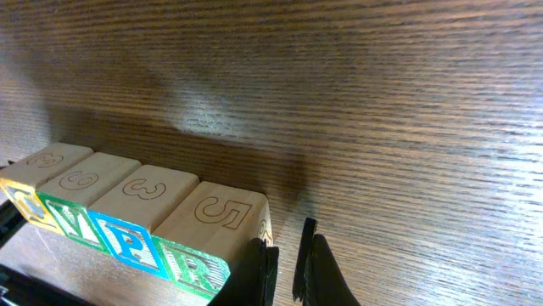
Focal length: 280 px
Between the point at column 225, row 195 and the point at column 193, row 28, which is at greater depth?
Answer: the point at column 225, row 195
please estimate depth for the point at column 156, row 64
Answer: about 9.0 centimeters
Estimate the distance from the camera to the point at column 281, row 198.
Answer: about 10.1 centimeters
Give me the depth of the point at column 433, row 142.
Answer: about 6.9 centimeters
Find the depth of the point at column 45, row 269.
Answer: about 30.3 centimeters
